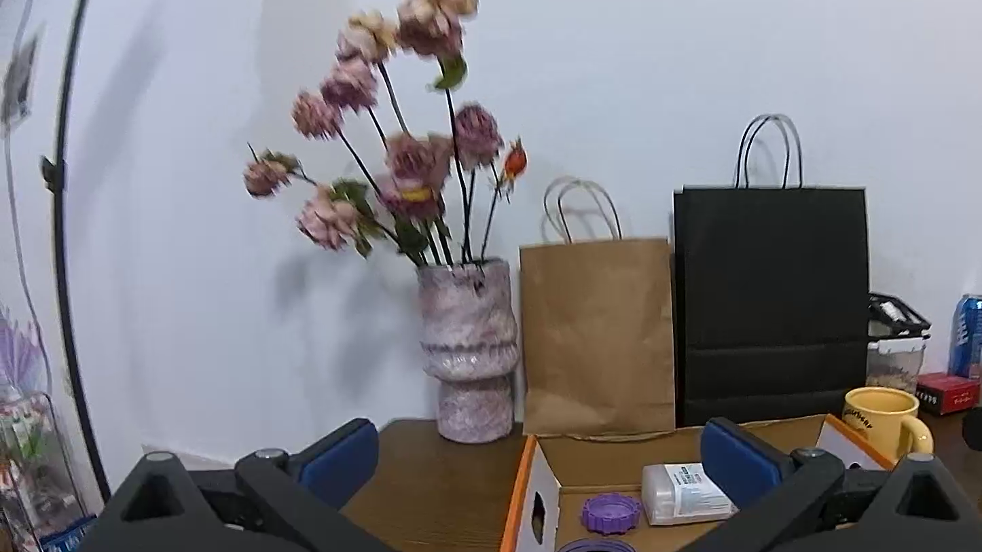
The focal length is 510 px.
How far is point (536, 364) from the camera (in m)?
0.699
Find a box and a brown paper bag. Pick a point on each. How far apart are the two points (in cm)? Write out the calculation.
Box: at (941, 394), depth ≈ 55.8 cm
Brown paper bag: at (594, 299), depth ≈ 66.6 cm
Gap across the image ≈ 53.1 cm
Depth gap = 66.6 − 55.8 = 10.8 cm
Straight-line distance = √(gap across the image² + depth gap²) = √(53.1² + 10.8²) = 54.2 cm
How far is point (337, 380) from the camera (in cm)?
81.1
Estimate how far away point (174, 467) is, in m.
0.074
